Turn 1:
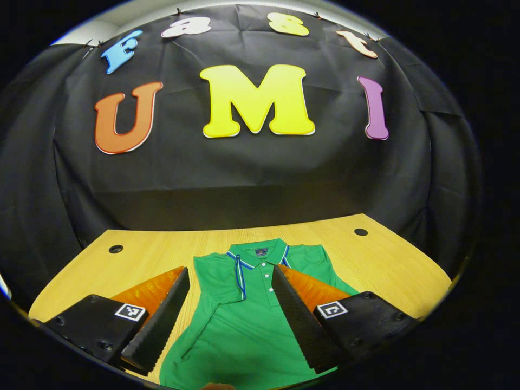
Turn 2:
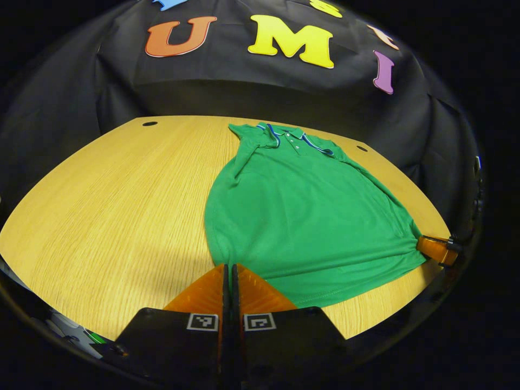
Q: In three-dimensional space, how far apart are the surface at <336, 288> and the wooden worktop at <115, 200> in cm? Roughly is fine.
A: I get 30 cm.
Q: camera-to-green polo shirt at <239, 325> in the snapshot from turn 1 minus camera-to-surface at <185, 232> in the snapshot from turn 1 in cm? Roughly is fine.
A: -32 cm, approximately.
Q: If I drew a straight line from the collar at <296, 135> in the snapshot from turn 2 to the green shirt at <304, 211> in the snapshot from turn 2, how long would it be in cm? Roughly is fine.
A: ~33 cm
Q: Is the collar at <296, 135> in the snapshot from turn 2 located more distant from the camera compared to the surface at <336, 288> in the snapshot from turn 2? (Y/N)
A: Y
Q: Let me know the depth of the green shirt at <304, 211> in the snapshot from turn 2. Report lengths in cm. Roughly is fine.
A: Roughly 23 cm from the viewpoint.
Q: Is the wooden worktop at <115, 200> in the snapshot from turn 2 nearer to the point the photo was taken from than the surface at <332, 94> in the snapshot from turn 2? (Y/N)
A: Y
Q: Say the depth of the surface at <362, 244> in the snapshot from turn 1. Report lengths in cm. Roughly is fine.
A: About 43 cm from the camera.
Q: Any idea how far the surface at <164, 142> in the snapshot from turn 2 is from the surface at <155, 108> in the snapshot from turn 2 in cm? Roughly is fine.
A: Somewhere around 38 cm.
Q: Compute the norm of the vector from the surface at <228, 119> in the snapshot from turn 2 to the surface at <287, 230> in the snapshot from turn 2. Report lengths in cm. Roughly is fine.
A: About 51 cm.
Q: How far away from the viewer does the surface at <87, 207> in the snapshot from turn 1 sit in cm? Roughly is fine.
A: Roughly 43 cm.
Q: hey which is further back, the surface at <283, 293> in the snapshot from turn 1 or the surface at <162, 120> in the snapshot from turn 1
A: The surface at <162, 120> in the snapshot from turn 1, by depth.
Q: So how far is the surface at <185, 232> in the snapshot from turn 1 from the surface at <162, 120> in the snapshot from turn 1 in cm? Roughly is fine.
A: Just about 43 cm.
